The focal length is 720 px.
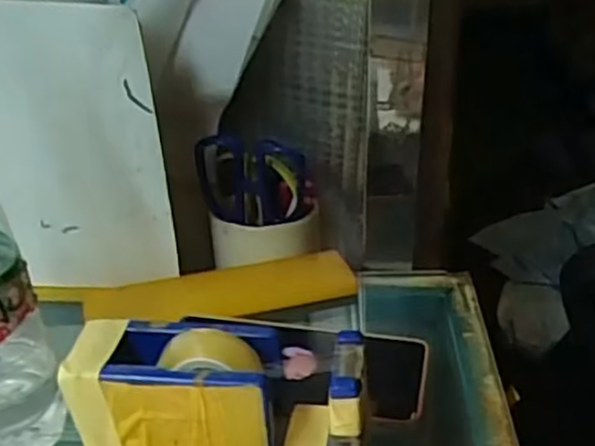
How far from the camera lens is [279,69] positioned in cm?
56.2

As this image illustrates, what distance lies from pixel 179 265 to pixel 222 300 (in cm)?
4.6

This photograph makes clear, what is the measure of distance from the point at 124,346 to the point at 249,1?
0.267 m

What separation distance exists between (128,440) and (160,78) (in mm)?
290

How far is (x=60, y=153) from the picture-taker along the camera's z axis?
48.5cm

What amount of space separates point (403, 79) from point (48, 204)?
0.822ft

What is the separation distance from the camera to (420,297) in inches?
20.48

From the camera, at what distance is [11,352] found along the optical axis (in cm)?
40.2

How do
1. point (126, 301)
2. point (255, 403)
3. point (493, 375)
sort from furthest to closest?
1. point (126, 301)
2. point (493, 375)
3. point (255, 403)

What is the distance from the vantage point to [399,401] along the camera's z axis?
1.480 ft

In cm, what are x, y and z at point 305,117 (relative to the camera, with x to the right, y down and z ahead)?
(0.7, -7.9, 57.6)

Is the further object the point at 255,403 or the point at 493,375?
the point at 493,375

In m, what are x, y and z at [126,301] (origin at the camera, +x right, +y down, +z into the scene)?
(-0.122, 0.057, 0.520)

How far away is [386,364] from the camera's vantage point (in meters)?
0.445

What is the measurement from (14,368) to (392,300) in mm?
259

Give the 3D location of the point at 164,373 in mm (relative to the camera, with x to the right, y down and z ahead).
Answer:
(-58, 66, 314)

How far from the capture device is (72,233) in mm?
516

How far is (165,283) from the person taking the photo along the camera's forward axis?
0.522 m

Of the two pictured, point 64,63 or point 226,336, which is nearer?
point 226,336

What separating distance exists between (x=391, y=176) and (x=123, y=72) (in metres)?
0.328

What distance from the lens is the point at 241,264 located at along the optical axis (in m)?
0.552

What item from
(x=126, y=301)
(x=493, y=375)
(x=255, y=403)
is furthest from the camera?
(x=126, y=301)

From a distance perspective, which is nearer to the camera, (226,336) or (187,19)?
(226,336)
